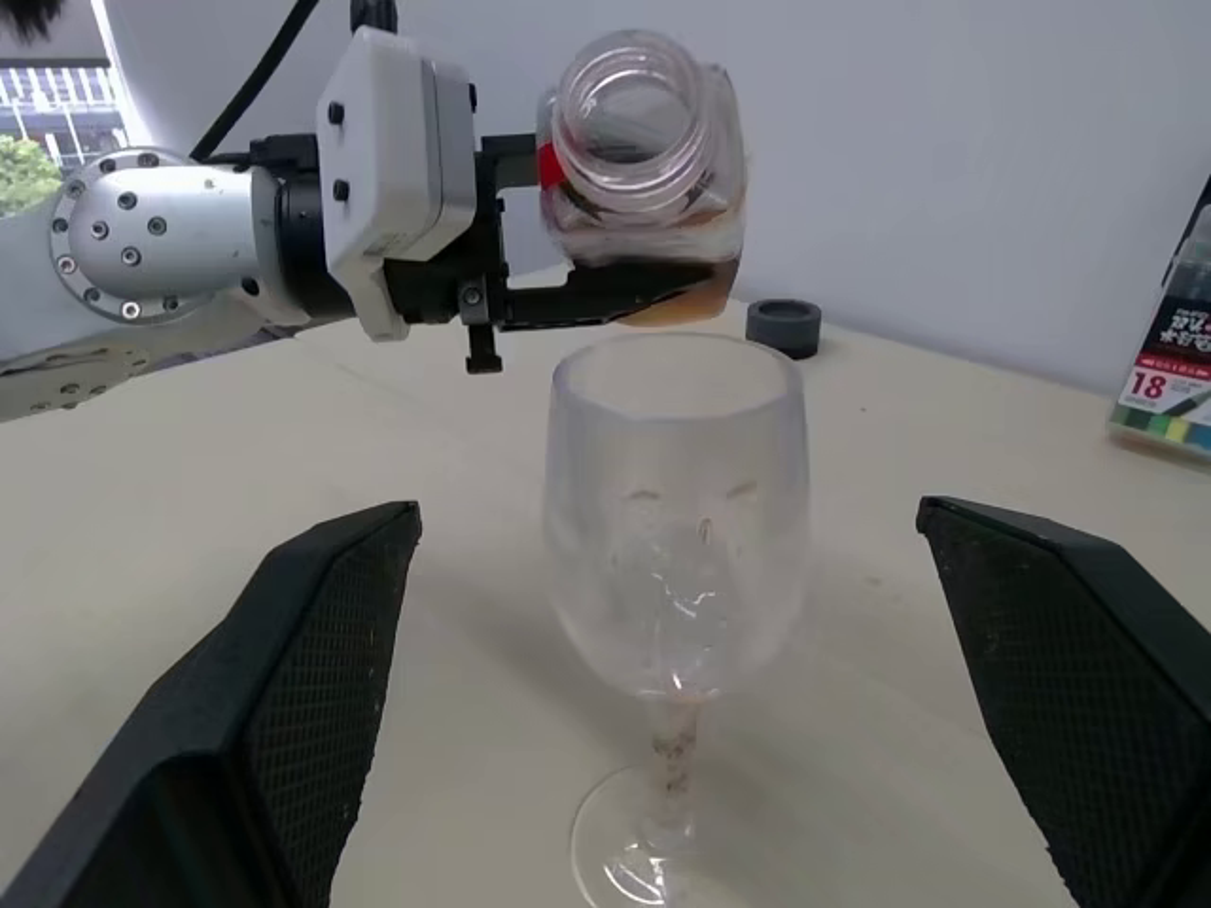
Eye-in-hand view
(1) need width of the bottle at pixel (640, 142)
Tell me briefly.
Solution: Best guess: 5.8 centimeters.
